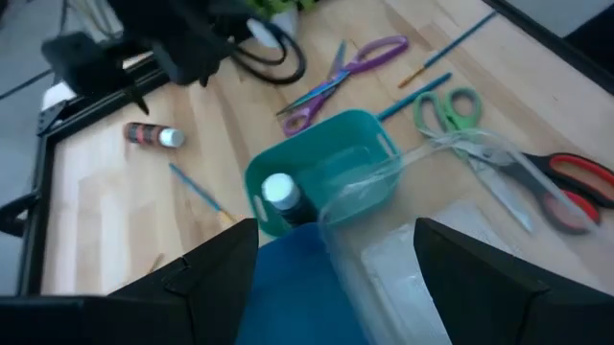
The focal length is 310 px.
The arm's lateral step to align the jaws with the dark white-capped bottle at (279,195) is 3.6 cm left.
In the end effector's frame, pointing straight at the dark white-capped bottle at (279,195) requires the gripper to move down.
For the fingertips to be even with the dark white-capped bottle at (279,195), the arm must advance 14.5 cm.
